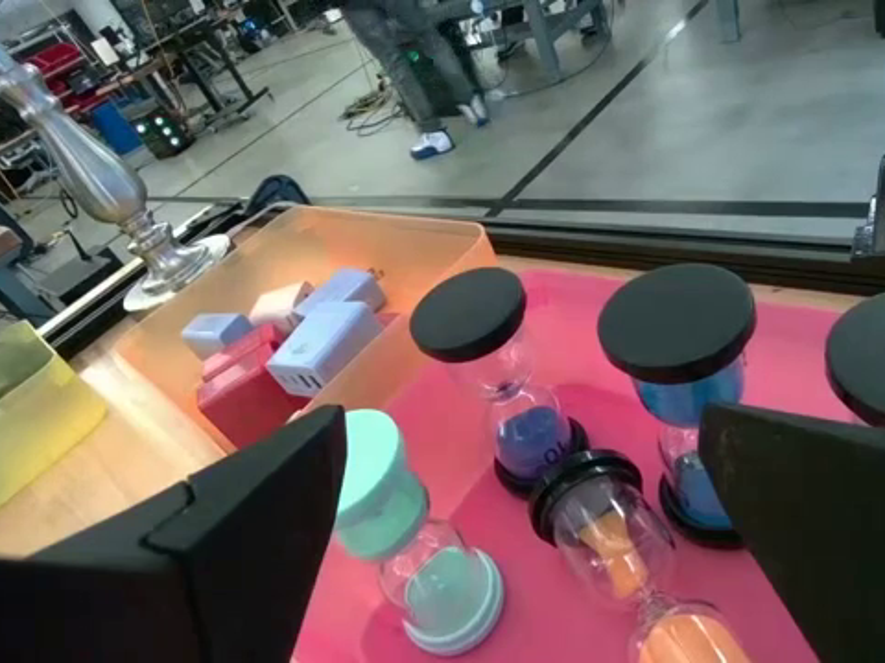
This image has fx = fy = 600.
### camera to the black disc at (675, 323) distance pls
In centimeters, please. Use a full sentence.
Measured from the camera, the black disc at (675, 323) is 17.7 cm away.

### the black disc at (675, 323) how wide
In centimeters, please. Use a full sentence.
A grasp on the black disc at (675, 323) requires a jaw opening of about 4.5 cm.

